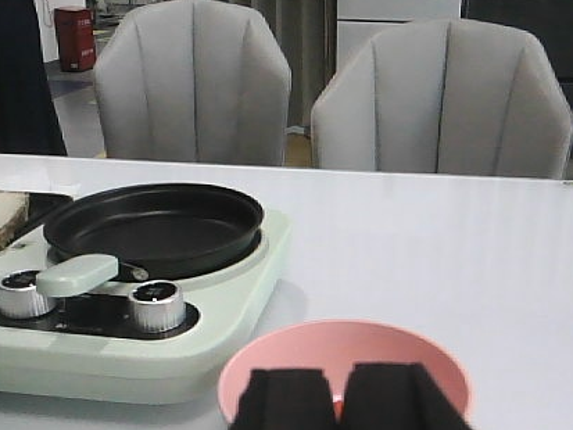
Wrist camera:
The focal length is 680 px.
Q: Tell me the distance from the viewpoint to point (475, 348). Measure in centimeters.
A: Approx. 49.4 cm
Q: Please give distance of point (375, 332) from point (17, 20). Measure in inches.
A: Approx. 85.0 in
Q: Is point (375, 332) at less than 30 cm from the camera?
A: Nope
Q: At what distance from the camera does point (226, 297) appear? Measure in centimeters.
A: Approx. 44.9 cm
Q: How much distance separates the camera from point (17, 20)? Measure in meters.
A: Approx. 2.246 m
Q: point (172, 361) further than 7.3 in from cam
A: Yep
